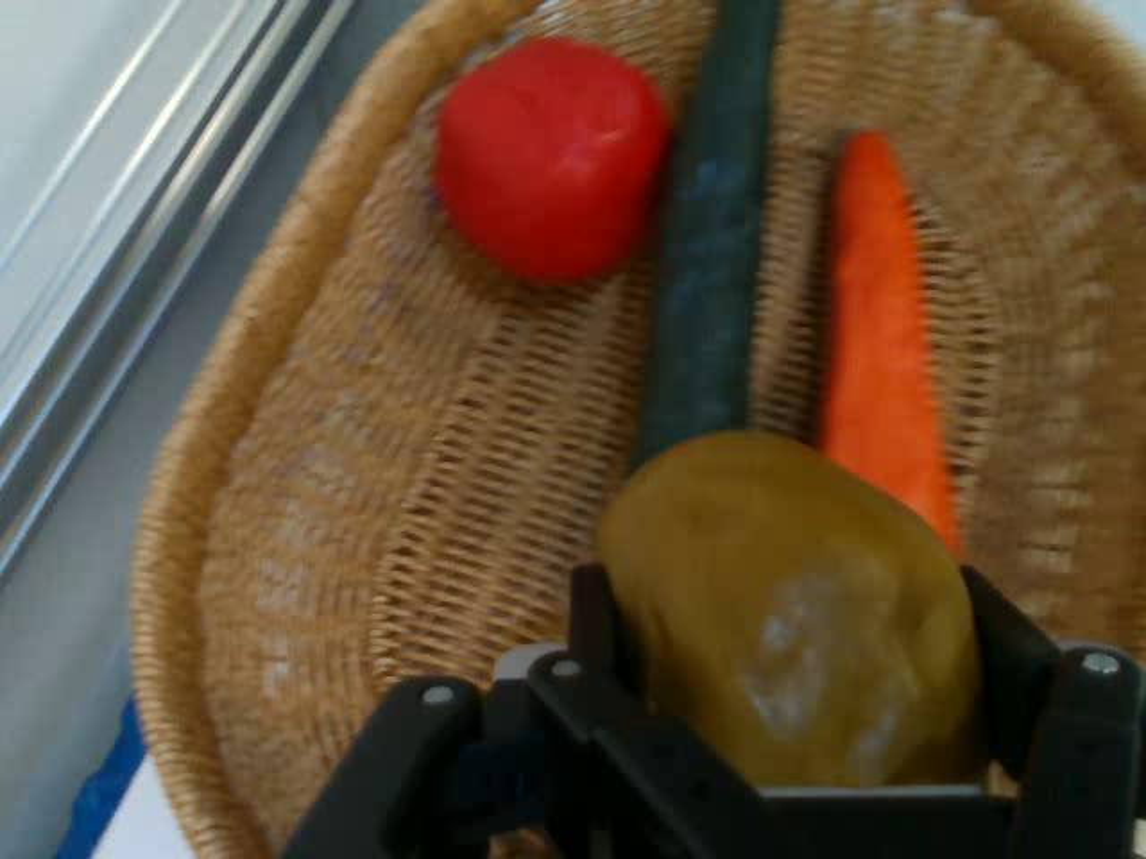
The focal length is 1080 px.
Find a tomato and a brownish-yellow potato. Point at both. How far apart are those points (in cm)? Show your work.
Tomato: pixel (547, 158), depth ≈ 33.9 cm
Brownish-yellow potato: pixel (797, 616), depth ≈ 14.5 cm
Offset in the image plane ≈ 11.6 cm
Depth offset = 33.9 - 14.5 = 19.4 cm
Distance = √(offset in the image plane² + depth offset²) = √(11.6² + 19.4²) = 22.6 cm
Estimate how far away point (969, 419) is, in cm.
35.8
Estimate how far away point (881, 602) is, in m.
0.147
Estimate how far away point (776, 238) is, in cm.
39.3
